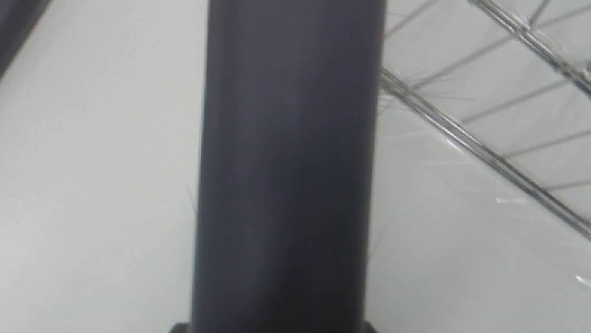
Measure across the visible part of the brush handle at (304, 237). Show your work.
Physical size: about 2.9 cm
Endpoints: (197, 231), (367, 242)
Size in the image = sqrt((367 - 197)^2 + (242 - 231)^2) = 170 px
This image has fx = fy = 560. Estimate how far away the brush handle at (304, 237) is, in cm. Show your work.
Distance = focal length * physical size / size in the image = 560 * 2.9 / 170 = 9.6 cm
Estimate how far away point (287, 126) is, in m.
0.091
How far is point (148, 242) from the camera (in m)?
0.308
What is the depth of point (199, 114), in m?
0.316
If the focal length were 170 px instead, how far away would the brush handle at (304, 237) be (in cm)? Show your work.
Distance = focal length * physical size / size in the image = 170 * 2.9 / 170 = 2.9 cm
